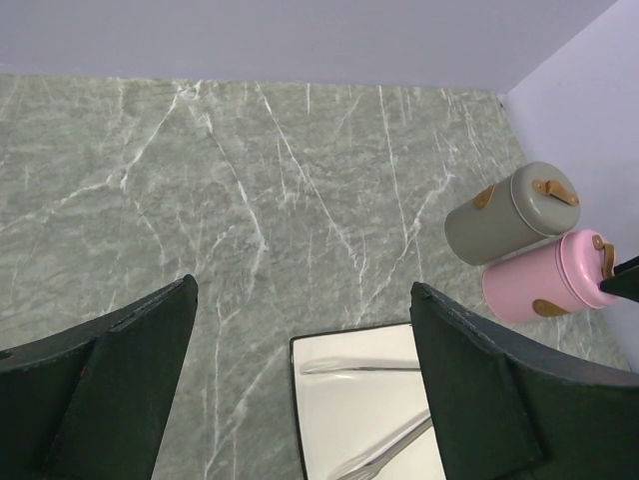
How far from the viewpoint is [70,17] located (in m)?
0.423

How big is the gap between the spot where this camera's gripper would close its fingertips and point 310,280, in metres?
0.370

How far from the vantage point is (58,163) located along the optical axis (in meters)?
0.440

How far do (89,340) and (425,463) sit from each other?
497mm

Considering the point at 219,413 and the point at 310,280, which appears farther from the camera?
the point at 310,280

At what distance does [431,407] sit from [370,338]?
0.392 metres

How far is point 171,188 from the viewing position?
1.589ft

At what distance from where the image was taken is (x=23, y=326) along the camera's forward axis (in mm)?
374

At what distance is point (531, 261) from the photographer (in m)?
0.569

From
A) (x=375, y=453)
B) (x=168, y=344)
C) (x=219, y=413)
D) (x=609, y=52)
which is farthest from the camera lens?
(x=609, y=52)

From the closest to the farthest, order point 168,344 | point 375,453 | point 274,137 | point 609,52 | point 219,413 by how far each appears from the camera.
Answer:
1. point 168,344
2. point 219,413
3. point 375,453
4. point 274,137
5. point 609,52

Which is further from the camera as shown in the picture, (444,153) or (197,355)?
(444,153)

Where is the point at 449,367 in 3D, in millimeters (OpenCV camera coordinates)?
(36, 34, 105)

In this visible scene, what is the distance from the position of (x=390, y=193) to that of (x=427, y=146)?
148 millimetres

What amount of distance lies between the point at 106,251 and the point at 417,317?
39.6 centimetres

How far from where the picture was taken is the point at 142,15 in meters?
0.448

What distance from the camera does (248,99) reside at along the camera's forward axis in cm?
58.2

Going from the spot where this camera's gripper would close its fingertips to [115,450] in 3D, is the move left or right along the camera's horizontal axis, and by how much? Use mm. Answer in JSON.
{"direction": "left", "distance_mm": 42}

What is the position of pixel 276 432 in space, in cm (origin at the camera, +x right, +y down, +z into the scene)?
(-4.7, 21.2, 43.4)

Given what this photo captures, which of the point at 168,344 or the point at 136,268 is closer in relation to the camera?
the point at 168,344

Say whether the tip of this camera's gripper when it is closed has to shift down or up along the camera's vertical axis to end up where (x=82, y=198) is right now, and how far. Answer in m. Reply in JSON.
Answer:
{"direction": "up", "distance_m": 0.067}

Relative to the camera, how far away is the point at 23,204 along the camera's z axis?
0.411 meters

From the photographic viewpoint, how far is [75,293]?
0.402 m

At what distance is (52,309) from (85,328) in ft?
1.196

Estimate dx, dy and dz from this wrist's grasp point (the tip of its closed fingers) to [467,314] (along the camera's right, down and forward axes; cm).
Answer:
(4.8, 0.2, -4.1)

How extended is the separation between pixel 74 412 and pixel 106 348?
1.4cm

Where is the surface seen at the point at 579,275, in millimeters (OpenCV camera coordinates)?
(339, 43, 502)
